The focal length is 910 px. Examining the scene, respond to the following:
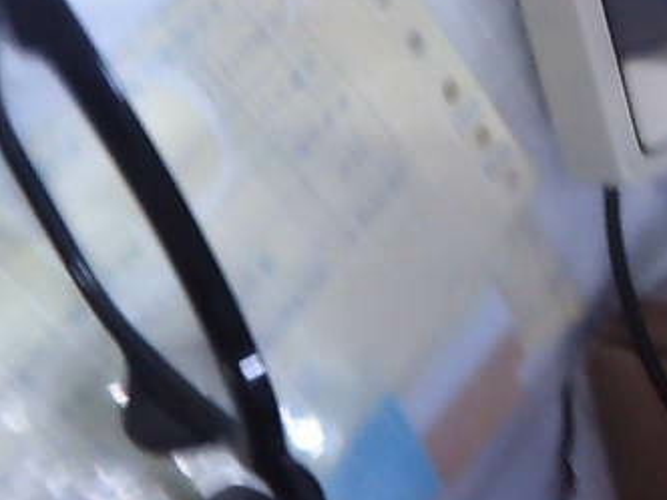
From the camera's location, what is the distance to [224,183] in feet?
0.510

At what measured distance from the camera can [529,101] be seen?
195 millimetres

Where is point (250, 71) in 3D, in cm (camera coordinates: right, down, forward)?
(-1.4, -3.1, 15.6)

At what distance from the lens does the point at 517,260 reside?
19.9 cm

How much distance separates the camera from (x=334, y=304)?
171mm

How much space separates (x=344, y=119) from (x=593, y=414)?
0.102m

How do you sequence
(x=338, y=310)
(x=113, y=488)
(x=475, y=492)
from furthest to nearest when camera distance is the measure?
(x=475, y=492) > (x=338, y=310) > (x=113, y=488)

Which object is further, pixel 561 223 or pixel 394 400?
pixel 561 223

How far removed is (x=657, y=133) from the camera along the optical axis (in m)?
0.175

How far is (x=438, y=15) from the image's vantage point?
0.590ft

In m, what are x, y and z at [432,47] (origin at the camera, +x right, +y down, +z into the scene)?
(0.020, -0.040, 0.179)

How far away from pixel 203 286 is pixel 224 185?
24 millimetres

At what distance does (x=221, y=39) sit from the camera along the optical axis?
0.153 m

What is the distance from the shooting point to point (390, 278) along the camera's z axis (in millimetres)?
179

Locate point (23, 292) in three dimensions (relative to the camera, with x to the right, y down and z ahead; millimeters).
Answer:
(-47, 7, 138)

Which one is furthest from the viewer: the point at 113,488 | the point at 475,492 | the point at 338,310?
the point at 475,492

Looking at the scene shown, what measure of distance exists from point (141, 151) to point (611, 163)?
0.307 feet

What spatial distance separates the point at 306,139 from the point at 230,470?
59 mm

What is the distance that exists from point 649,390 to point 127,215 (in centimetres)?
12.5

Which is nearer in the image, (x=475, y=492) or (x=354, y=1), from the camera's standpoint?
(x=354, y=1)

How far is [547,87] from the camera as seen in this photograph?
184 mm

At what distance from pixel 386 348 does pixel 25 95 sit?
0.084 metres

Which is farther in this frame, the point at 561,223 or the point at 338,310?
the point at 561,223
